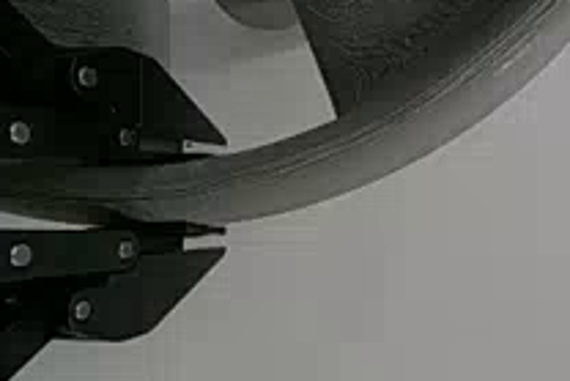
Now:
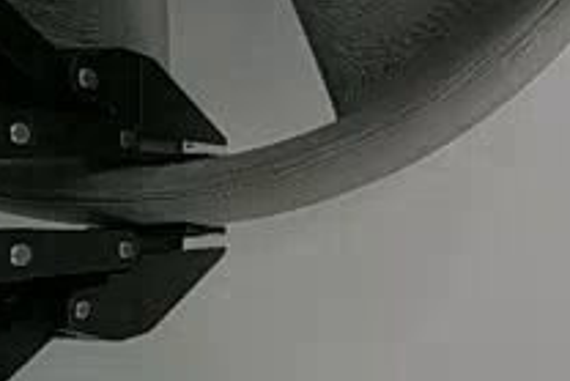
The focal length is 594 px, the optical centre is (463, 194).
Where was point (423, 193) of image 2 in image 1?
[387, 235]
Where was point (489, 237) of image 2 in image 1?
[428, 269]
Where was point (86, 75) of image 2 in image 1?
on the gripper
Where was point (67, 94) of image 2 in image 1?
on the gripper
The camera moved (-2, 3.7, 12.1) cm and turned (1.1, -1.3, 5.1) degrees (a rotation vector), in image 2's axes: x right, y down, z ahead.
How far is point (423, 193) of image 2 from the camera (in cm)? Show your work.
Match in image 1: (387, 235)
Lens distortion: small
Without the rotation = (387, 235) rotated by (-1.1, 1.3, -5.1) degrees = (405, 252)
Parallax in y = 252 − 193 = 59 px
Pixels from centre = 252 − 194 = 58 px
Depth = (focal length × move down − pixels from centre × move ahead) ÷ parallax = (594 × 3.7 − 58 × 12.1) ÷ 59 = (2197.8 − 701.8) ÷ 59 = 1496 ÷ 59 = 25.4 cm
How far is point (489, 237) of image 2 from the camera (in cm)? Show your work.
Match in image 1: (428, 269)
Lens distortion: small
Without the rotation = (428, 269) rotated by (-1.1, 1.3, -5.1) degrees = (449, 283)
Parallax in y = 283 − 237 = 46 px
Pixels from centre = 283 − 194 = 89 px
Depth = (focal length × move down − pixels from centre × move ahead) ÷ parallax = (594 × 3.7 − 89 × 12.1) ÷ 46 = (2197.8 − 1076.9) ÷ 46 = 1120.9 ÷ 46 = 24.4 cm
